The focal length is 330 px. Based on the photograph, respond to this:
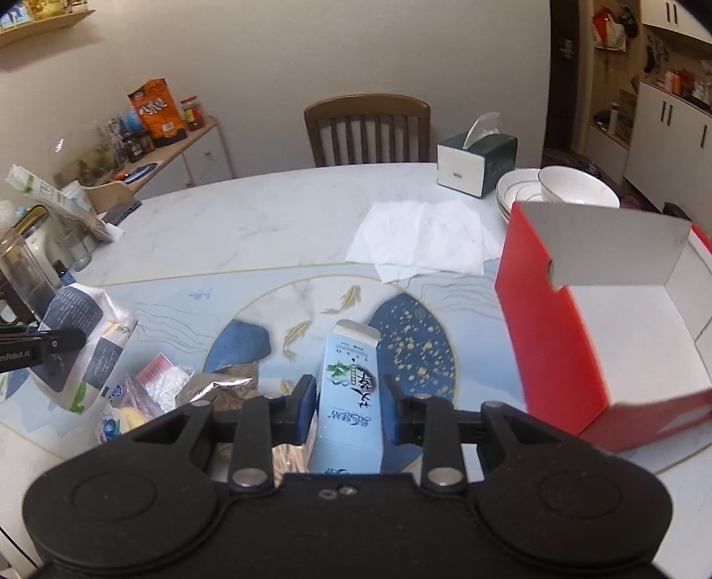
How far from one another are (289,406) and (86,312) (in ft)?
0.828

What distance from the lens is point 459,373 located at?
0.278 meters

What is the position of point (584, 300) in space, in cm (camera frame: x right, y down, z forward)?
(26.7, -0.4, 30.8)

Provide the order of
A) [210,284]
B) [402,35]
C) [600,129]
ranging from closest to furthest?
[210,284] < [402,35] < [600,129]

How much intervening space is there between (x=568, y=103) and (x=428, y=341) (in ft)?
10.235

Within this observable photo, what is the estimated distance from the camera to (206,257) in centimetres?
45.2

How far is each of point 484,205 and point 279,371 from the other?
0.377 metres

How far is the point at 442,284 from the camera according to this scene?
0.356 meters

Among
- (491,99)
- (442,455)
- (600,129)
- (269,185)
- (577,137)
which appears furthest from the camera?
(577,137)

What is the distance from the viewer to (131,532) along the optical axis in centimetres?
3.4

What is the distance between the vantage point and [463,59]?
2.876ft

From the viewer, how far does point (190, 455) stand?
6.0 centimetres

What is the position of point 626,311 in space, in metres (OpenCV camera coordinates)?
(0.326, 0.008, 0.288)

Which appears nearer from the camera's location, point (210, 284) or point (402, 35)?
point (210, 284)

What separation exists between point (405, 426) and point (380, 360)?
0.203m

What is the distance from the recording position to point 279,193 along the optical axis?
55.9 cm

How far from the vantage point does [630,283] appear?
308 mm

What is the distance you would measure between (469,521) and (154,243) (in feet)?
2.009

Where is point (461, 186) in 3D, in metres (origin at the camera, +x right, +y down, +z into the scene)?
(0.180, -0.188, 0.487)

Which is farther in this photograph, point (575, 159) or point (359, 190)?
point (575, 159)

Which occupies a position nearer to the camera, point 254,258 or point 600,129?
point 254,258

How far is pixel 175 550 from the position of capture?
3.4cm

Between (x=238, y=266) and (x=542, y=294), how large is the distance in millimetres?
359
